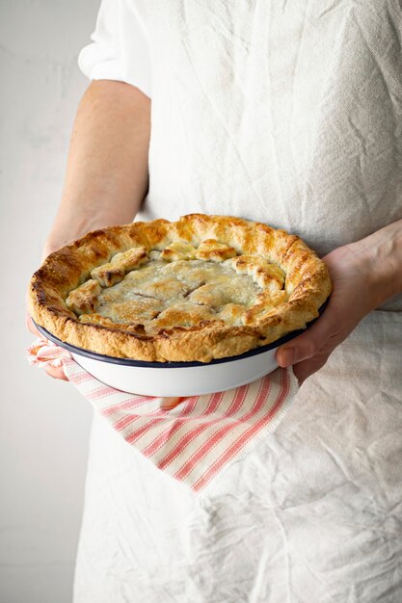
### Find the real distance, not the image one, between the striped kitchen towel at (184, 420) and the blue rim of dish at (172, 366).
11.8 centimetres

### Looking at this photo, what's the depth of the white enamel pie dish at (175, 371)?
87.0 centimetres

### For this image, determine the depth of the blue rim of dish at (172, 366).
86.4 centimetres

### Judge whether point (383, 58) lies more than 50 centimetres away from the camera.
Yes

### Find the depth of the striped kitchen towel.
96.8 centimetres

